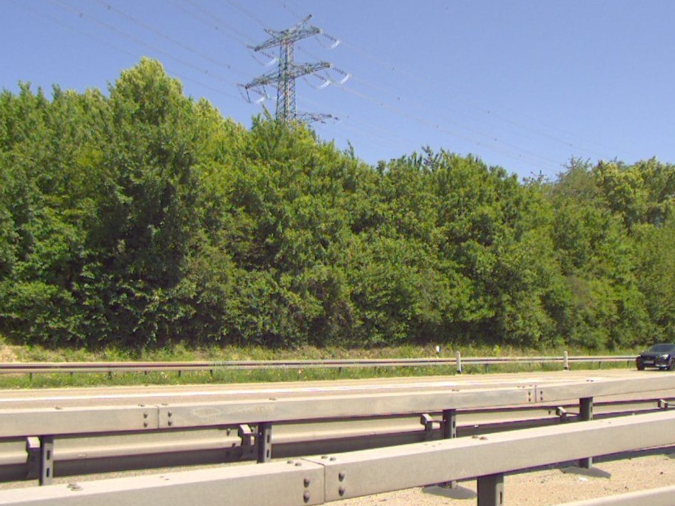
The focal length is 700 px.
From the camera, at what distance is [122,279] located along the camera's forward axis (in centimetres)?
2631

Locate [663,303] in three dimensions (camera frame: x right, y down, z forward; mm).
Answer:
(27316, 4291, 62588)

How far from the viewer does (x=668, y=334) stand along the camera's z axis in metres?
63.2

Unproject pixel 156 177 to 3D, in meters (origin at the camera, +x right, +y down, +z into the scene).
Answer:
(-6.89, -2.77, 26.17)

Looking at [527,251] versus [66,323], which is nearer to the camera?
[66,323]

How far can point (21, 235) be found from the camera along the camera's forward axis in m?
25.8

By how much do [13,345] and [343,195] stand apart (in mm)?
19580

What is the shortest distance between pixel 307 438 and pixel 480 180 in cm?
4090

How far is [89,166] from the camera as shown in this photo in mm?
28345

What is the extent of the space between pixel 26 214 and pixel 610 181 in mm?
63609

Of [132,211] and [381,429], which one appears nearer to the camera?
[381,429]

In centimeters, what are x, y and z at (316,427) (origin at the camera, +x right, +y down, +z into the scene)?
(-18, 146, 600)

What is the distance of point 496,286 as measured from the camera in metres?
43.6

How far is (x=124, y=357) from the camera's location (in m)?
26.4

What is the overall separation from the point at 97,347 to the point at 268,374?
22.7 feet

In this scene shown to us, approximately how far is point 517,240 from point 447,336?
7.29 m

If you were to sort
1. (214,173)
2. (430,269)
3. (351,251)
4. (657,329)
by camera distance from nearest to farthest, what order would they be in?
(214,173), (351,251), (430,269), (657,329)

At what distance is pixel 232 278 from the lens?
31.1 metres

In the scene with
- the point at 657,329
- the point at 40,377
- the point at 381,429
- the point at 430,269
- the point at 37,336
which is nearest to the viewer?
the point at 381,429

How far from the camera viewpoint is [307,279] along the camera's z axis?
1321 inches

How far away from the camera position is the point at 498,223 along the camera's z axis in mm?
45397

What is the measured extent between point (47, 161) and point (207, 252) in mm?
7488

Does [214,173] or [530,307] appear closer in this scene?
[214,173]
